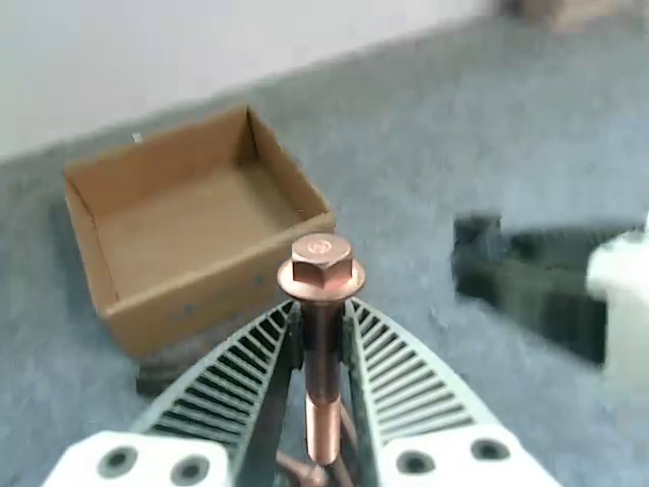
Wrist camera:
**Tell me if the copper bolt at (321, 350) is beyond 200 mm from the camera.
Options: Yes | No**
No

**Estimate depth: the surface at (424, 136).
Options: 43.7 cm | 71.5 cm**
43.7 cm

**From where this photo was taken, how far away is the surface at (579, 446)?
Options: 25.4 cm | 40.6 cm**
25.4 cm

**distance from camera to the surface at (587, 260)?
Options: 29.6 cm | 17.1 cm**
17.1 cm

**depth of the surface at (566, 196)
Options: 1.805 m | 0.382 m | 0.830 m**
0.382 m

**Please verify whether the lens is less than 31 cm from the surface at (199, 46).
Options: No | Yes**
No

